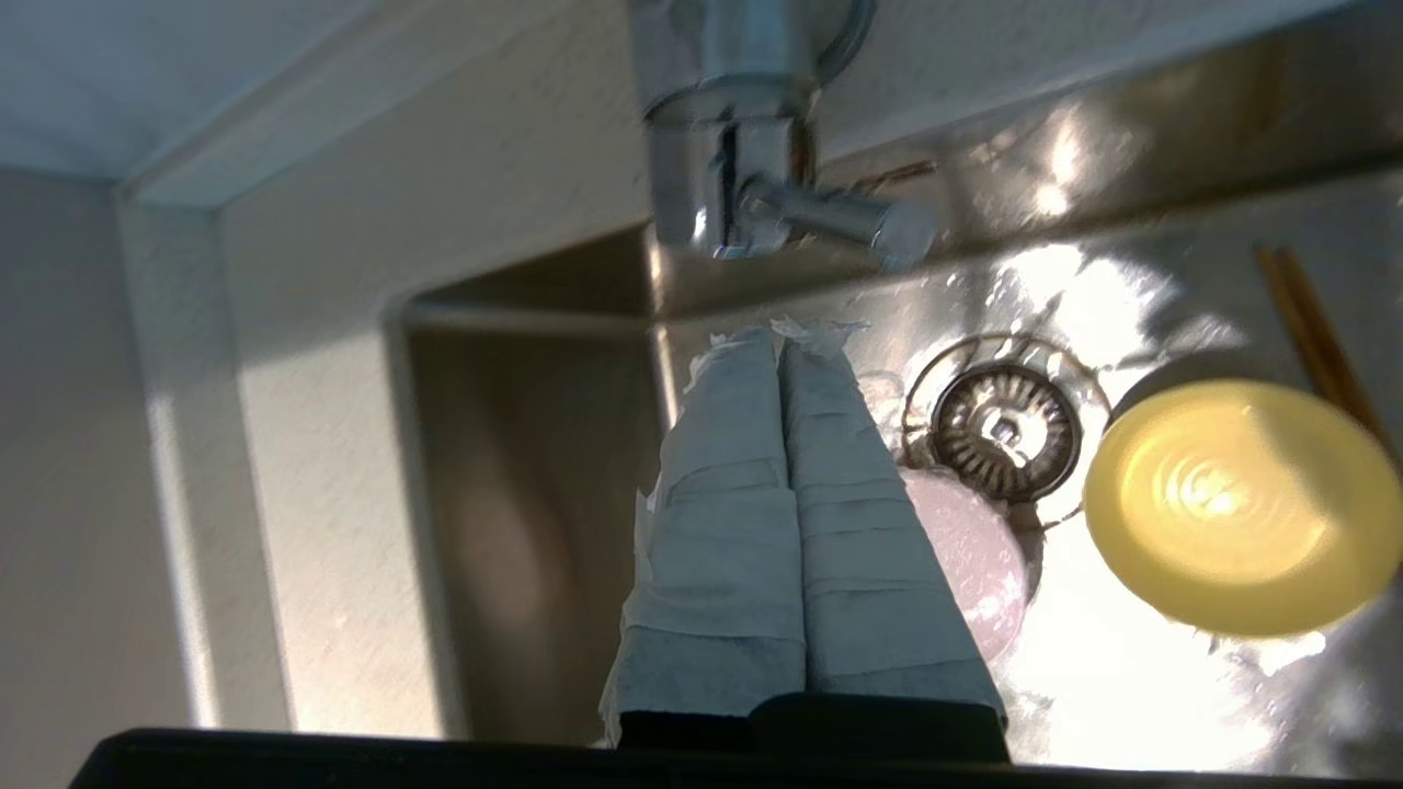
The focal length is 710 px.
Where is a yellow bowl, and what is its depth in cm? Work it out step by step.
Position in the image: (1238, 504)
Edge pixels: (1237, 637), (1248, 380)
Size in the image = sqrt((1248 - 1237)^2 + (637 - 380)^2) = 257 px
True size: about 12.6 cm
Depth = focal length * true size / size in the image = 710 * 12.6 / 257 = 34.8 cm
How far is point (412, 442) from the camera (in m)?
0.407
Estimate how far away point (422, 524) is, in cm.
41.8
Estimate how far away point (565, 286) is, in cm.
37.9
